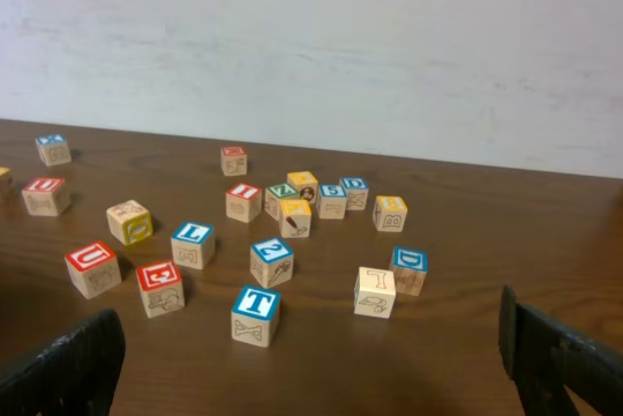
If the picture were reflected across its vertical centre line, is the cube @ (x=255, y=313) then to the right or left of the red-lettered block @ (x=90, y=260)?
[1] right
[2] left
2
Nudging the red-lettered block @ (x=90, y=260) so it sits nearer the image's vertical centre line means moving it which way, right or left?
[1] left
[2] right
2
